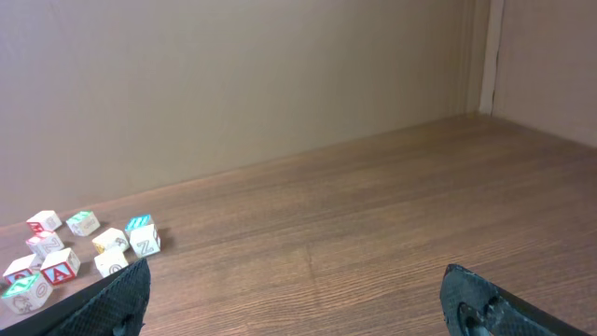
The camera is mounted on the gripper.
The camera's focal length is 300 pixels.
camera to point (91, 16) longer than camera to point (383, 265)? Yep.
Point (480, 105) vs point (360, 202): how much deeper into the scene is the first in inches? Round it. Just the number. 10
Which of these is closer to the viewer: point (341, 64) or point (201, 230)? point (201, 230)
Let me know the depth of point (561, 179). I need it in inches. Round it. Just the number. 16
